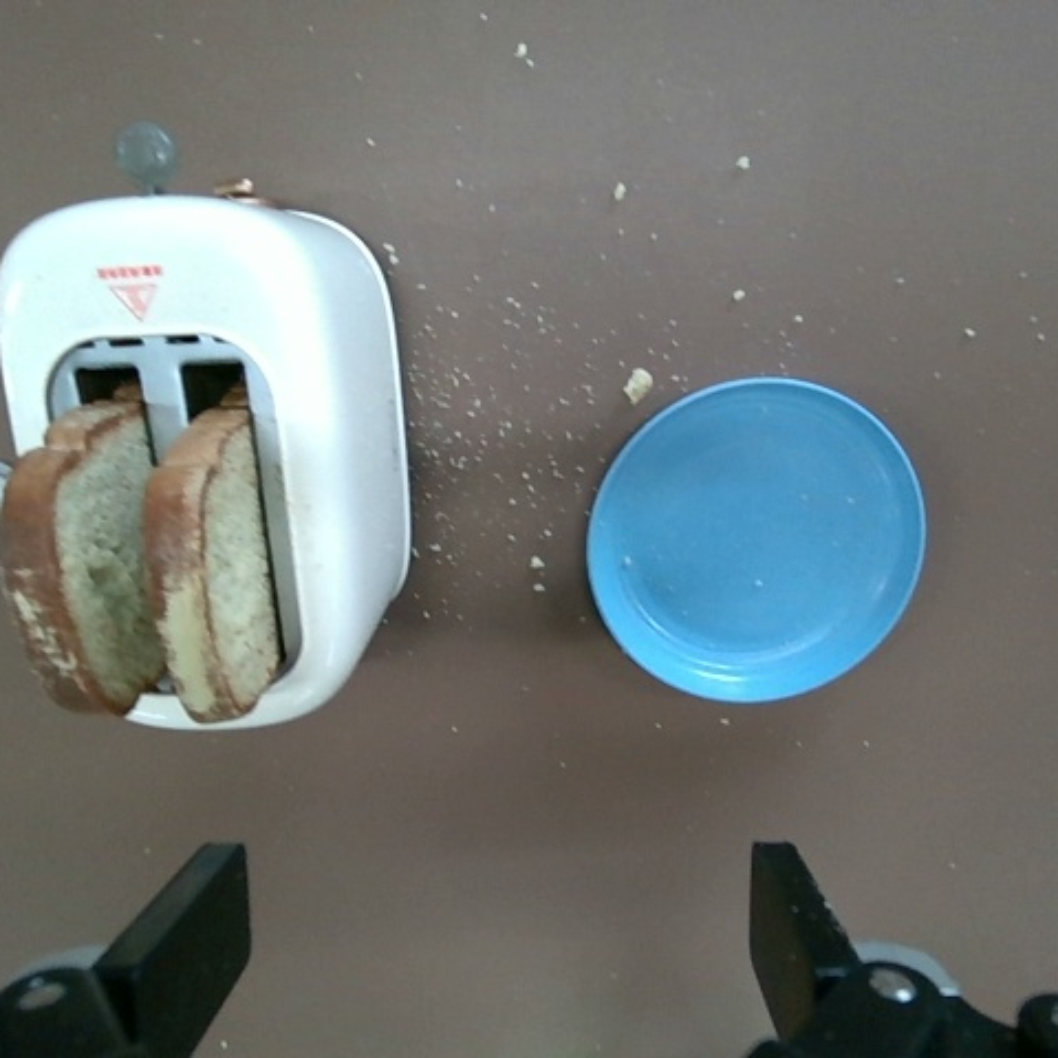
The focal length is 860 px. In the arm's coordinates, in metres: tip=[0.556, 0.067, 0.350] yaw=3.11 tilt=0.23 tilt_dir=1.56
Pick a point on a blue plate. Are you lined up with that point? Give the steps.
Blue plate: pixel (757, 530)
Spot straight below the gripper: (533, 456)
Offset right in the image ≈ 0.133 m
Offset up in the image ≈ -0.047 m
Image right, in the arm's axes = (cos(yaw), sin(yaw)) = (cos(3.11), sin(3.11)) = (-1.000, 0.032)
Image up, in the arm's axes = (-sin(yaw), cos(yaw)) = (-0.032, -1.000)
Move = offset right × image right + offset up × image up = 0.133 × (-1.000, 0.032) + (-0.047) × (-0.032, -1.000) = (-0.131, 0.051) m
Goal = tip + move = (0.556, 0.067) + (-0.131, 0.051) = (0.425, 0.118) m
Distance to move = √((-0.131)² + 0.051²) = 0.141 m
Lined up (within 0.02 m)? 0.141 ≥ 0.02, so no
